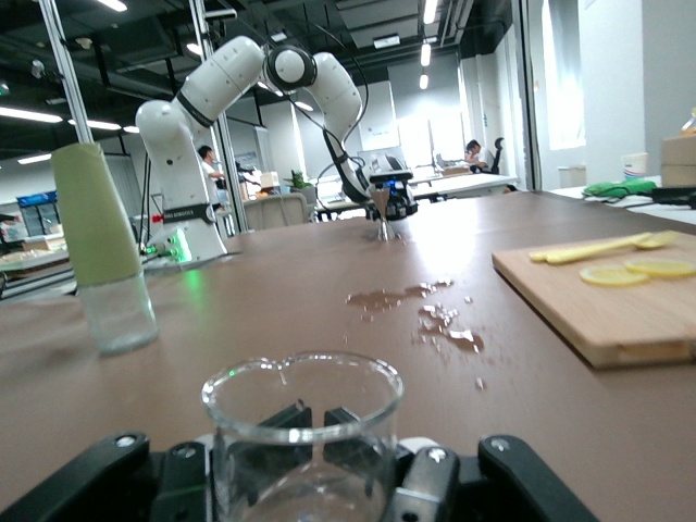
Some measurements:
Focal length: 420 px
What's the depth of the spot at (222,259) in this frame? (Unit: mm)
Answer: The depth is 1078 millimeters.
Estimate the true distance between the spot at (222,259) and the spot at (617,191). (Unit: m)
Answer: approx 1.069 meters
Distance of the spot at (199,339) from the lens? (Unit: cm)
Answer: Estimated at 47.9 centimeters.
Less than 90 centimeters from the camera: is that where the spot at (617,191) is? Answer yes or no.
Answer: no
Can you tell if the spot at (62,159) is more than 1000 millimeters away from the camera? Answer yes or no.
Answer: no
